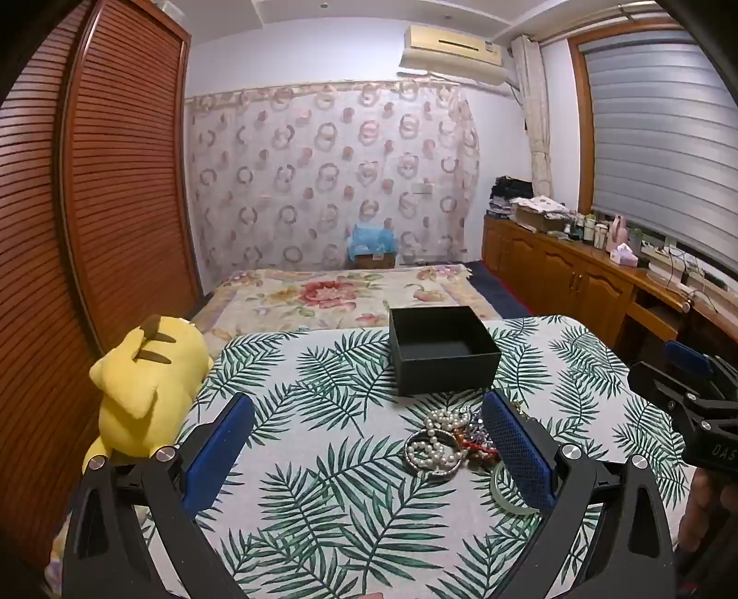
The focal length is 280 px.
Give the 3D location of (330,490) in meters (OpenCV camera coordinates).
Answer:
(-0.036, 0.166, 0.227)

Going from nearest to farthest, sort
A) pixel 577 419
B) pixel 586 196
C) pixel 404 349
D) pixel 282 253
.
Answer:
1. pixel 577 419
2. pixel 404 349
3. pixel 586 196
4. pixel 282 253

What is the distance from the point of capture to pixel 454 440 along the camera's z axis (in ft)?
0.865

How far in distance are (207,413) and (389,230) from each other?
208.9cm

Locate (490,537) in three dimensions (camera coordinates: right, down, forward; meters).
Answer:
(0.105, 0.193, 0.171)

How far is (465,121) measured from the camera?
1.823m

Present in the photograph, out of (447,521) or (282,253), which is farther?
(282,253)

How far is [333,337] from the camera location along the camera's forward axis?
1.491 feet

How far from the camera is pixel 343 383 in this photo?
364 mm

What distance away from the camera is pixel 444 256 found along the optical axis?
228.2 centimetres

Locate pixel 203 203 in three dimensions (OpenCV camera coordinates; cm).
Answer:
(-131.0, -87.7, 185.8)

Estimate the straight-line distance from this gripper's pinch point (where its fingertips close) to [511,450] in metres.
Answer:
0.071

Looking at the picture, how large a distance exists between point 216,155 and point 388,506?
7.763ft

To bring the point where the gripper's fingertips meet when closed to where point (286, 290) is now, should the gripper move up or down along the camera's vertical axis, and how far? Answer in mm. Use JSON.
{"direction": "up", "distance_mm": 145}

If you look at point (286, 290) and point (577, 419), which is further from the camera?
point (286, 290)

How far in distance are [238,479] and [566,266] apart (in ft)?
5.800

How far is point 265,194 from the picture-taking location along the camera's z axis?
75.82 inches

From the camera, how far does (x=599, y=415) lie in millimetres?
268

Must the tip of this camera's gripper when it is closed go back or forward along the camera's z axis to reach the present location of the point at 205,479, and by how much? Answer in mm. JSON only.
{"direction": "back", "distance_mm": 67}

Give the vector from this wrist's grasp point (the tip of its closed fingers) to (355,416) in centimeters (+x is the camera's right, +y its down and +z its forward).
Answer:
(-1.5, 8.4, 18.4)

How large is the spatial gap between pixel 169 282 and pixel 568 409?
1.311m

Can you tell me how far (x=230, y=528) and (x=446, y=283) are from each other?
138.9cm

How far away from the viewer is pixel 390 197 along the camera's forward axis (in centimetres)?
209.6

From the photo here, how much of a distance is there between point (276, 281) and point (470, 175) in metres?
1.743

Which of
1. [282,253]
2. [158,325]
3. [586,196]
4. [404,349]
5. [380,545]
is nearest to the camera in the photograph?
[380,545]

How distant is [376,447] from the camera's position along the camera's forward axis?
0.273 m

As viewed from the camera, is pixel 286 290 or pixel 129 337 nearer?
pixel 129 337
